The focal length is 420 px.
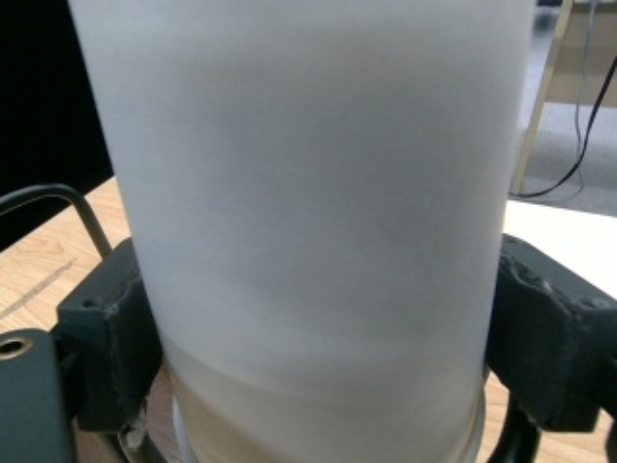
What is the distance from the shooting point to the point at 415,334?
2.47 inches

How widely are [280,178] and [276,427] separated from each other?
0.043 meters

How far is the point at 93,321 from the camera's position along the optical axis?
0.066 m

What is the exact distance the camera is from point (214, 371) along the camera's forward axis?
67 millimetres

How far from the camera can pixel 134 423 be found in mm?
73

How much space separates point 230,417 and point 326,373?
21 mm

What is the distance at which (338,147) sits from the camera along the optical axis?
48mm

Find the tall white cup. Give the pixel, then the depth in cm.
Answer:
(311, 193), 5.0 cm

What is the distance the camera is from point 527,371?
0.246 feet

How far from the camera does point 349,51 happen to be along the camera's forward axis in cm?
4.3

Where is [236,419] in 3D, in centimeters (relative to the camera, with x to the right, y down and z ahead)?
(-1.2, 3.2, 7.0)

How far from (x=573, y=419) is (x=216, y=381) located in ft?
0.192

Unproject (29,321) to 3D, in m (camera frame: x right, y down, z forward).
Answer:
(-0.197, 0.064, 0.284)

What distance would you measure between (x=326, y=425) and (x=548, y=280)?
45mm

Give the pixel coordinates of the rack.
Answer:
(0, 207)

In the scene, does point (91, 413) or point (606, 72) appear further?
point (606, 72)

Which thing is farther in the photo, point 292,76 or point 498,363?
point 498,363

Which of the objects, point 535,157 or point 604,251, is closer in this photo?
point 604,251

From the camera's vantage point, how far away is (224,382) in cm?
6.7
